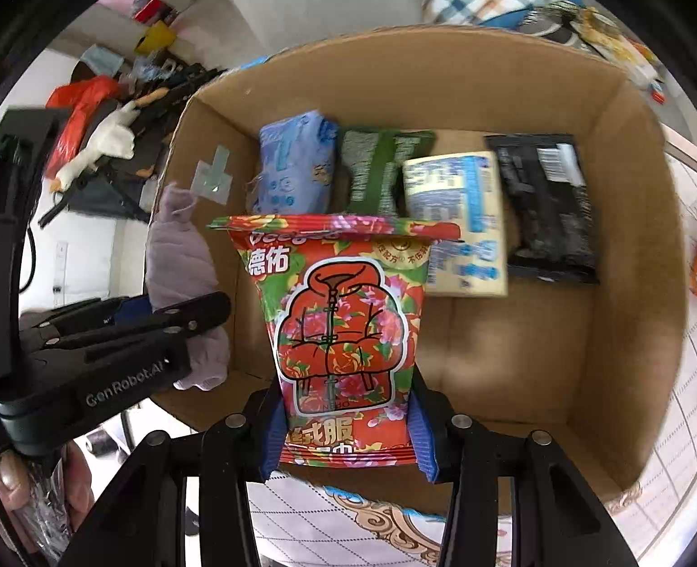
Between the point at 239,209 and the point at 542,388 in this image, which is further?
the point at 239,209

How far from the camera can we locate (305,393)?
0.092m

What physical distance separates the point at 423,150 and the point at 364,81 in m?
0.071

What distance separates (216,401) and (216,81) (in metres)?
0.250

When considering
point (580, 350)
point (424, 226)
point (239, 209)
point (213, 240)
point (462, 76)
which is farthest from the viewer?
point (239, 209)

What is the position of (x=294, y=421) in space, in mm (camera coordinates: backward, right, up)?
(-93, -20, -51)

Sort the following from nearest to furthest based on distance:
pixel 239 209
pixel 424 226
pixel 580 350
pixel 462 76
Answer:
pixel 424 226
pixel 462 76
pixel 580 350
pixel 239 209

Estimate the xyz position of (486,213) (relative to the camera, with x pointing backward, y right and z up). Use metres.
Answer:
(-0.149, 0.082, 0.042)

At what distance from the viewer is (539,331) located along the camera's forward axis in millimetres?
175

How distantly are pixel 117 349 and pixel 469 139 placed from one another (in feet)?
0.865

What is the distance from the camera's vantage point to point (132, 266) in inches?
58.03

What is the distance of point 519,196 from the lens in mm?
166

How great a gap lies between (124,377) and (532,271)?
0.752 feet

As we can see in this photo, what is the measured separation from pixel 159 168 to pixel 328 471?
2.012 meters

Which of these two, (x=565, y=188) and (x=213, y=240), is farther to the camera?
(x=213, y=240)

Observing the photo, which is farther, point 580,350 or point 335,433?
point 580,350

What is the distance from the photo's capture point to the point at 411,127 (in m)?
0.210

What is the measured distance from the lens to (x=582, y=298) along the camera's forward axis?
0.534 ft

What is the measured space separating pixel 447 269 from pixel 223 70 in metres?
1.958

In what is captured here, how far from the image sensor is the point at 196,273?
0.475 ft

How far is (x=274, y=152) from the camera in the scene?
0.202 meters

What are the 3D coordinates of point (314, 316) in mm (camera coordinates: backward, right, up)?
(-90, -11, -11)

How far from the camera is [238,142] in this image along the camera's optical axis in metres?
0.236
